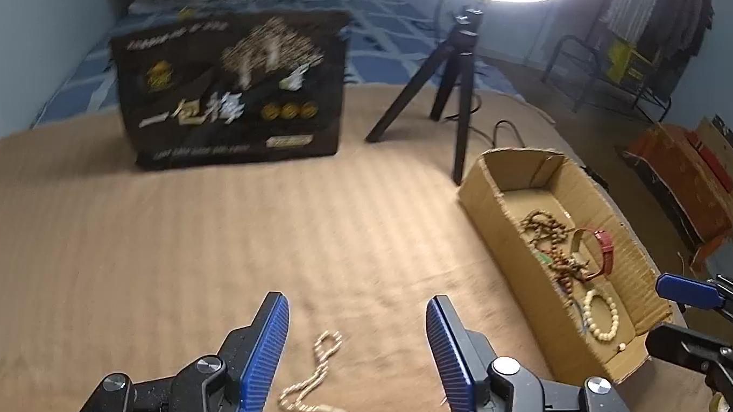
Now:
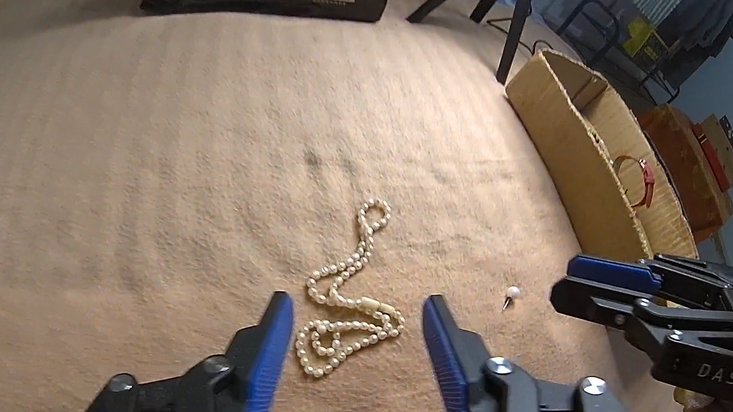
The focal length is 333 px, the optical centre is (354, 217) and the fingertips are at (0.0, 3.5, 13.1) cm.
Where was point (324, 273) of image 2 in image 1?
[291, 389]
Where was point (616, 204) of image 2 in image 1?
[552, 296]
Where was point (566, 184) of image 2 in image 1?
[514, 279]
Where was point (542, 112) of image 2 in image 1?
[486, 217]
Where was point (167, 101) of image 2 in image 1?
[168, 261]
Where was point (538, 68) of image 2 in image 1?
[478, 176]
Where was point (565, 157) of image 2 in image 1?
[509, 256]
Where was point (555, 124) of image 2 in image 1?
[497, 227]
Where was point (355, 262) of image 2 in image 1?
[313, 381]
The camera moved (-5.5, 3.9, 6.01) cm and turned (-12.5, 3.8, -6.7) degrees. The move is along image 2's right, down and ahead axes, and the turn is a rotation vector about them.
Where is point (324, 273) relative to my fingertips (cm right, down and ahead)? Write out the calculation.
In image 1: (291, 389)
Lens distortion: too large to triangulate
Estimated depth ≈ 16.4 cm
Right of the camera = (x − centre x) × depth / focal length = (324 − 354) × 16.4 / 333 = -1.5 cm
Down from the camera = (y − centre y) × depth / focal length = (273 − 217) × 16.4 / 333 = 2.8 cm
Offset = (right, down, depth) − fingertips = (-1.5, 2.8, 16.4) − (0.0, 3.5, 13.1) = (-1.5, -0.7, 3.3) cm
If I closed now, would that point be between the fingertips? no
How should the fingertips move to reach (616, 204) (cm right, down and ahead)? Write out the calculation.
In image 1: (552, 296)
Lens distortion: too large to triangulate
Estimated depth ≈ 18.9 cm
Right of the camera ≈ 19.3 cm
Down from the camera ≈ -1.0 cm
Offset = (right, down, depth) − fingertips = (19.3, -1.0, 18.9) − (0.0, 3.5, 13.1) = (19.3, -4.5, 5.8) cm
If I closed now, would that point be between the fingertips? no
